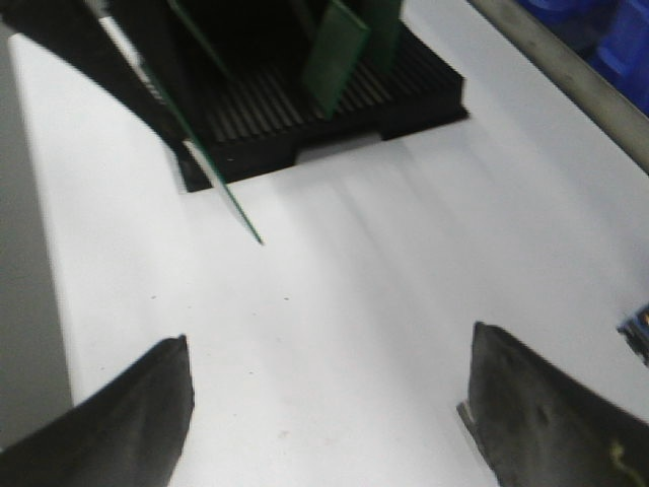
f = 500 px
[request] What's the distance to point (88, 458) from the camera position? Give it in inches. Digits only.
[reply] 2.8
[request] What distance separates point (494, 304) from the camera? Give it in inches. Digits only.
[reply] 14.3
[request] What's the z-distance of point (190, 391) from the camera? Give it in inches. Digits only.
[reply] 4.5
